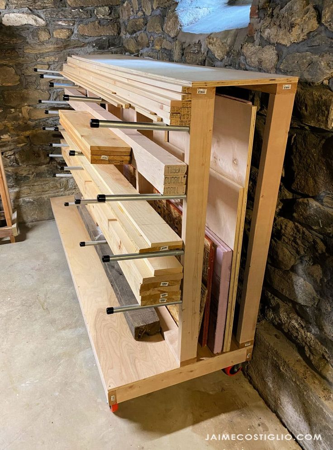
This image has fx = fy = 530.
Q: How wide should I open the fingers to get around the vertical wooden post @ column 194, row 218?
[a] 0.4 ft
[b] 0.6 ft
[c] 0.3 ft
A: [c] 0.3 ft
Q: What's the depth to the vertical wooden post @ column 194, row 218?
[a] 3.3 ft
[b] 6.9 ft
A: [b] 6.9 ft
Q: Quick one: is the metal support rod @ column 135, row 125 under 0.04 ft wide?
[a] Yes
[b] No
A: [b] No
Q: Of the metal support rod @ column 135, row 125 and the vertical wooden post @ column 194, row 218, name the bigger one.
[a] the metal support rod
[b] the vertical wooden post
A: [b] the vertical wooden post
